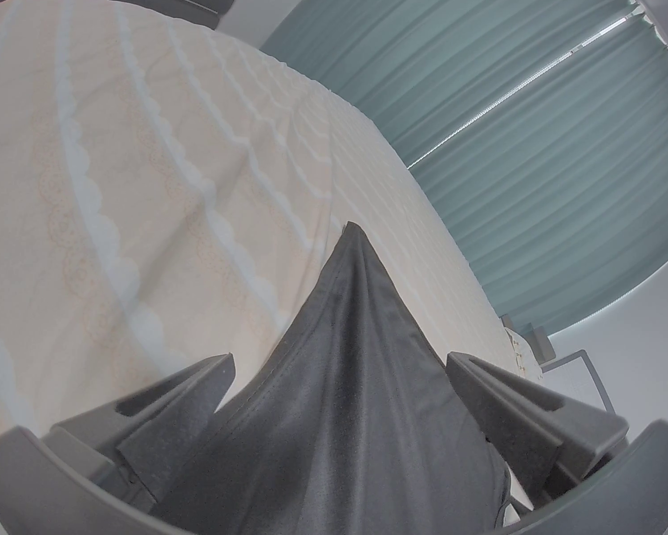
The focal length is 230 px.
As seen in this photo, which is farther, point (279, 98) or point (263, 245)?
point (279, 98)

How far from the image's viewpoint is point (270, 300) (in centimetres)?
15.9

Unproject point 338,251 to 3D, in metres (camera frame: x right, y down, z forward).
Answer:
(0.005, -0.017, 0.241)

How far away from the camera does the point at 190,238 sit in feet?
0.428

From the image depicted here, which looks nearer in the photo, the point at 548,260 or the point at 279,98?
the point at 279,98

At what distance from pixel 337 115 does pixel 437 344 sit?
60.6cm

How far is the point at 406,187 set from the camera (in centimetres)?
74.7

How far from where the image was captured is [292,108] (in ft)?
1.134

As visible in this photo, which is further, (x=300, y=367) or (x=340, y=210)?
(x=340, y=210)

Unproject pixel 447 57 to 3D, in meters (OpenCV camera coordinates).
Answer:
(0.735, -1.345, 1.036)

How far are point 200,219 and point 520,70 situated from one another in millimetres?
1853

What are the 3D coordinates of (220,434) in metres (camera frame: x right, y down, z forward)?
(-0.053, 0.080, 0.091)

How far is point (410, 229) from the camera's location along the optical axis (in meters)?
0.509

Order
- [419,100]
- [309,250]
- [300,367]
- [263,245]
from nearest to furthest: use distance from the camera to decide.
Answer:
[300,367]
[263,245]
[309,250]
[419,100]

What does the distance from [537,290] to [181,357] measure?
2.025 m

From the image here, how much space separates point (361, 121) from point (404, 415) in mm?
957

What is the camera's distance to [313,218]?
0.241 m

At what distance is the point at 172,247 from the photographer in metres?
0.118

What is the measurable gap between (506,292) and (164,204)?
6.344ft

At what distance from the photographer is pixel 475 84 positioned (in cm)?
103.9

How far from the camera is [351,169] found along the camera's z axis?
0.404 meters

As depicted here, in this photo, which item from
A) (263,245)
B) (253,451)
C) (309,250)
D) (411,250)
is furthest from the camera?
(411,250)

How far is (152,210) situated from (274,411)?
137mm
